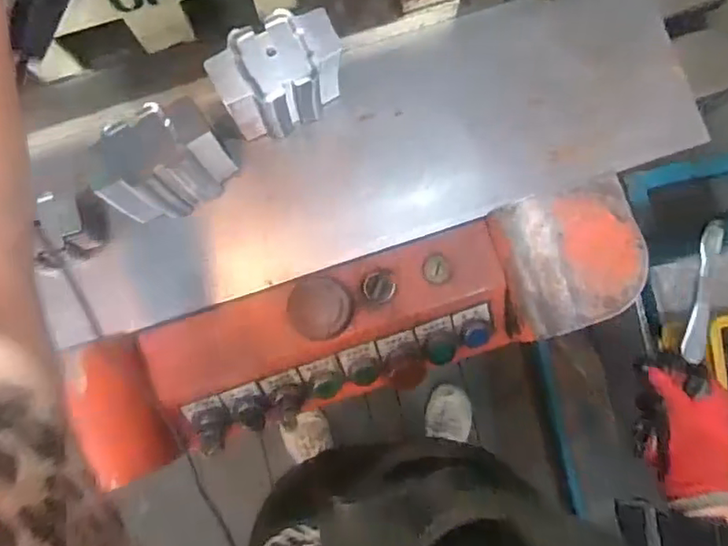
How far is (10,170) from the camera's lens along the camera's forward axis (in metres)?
0.293

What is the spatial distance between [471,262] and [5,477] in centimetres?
43.9

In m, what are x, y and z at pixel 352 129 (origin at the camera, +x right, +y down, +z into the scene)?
(-0.012, -0.144, 0.591)

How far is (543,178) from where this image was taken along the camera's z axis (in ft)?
1.877

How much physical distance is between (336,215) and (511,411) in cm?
94.1

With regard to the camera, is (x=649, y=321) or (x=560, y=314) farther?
(x=649, y=321)

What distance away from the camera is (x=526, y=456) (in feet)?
4.504

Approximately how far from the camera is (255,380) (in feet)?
1.856

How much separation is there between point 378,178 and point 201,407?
28.5 centimetres

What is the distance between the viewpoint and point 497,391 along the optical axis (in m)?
1.366

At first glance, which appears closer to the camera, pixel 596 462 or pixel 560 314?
pixel 560 314

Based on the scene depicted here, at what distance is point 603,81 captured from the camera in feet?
1.895

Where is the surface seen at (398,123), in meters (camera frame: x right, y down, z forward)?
(0.035, -0.151, 0.595)

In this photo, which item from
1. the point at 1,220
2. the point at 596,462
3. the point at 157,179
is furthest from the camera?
the point at 596,462

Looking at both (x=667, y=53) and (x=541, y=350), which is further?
(x=541, y=350)

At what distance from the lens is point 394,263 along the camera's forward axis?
0.572 meters

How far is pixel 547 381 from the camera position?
4.451 ft

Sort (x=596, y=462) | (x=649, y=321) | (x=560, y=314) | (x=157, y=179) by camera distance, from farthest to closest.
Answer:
(x=596, y=462)
(x=649, y=321)
(x=560, y=314)
(x=157, y=179)

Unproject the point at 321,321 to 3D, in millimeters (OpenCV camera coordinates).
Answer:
(-39, 44, 537)

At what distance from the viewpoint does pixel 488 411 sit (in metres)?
1.369

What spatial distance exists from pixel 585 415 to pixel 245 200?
1.040 meters

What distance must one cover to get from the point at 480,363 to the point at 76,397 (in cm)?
100.4

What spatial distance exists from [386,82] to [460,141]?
0.096 m
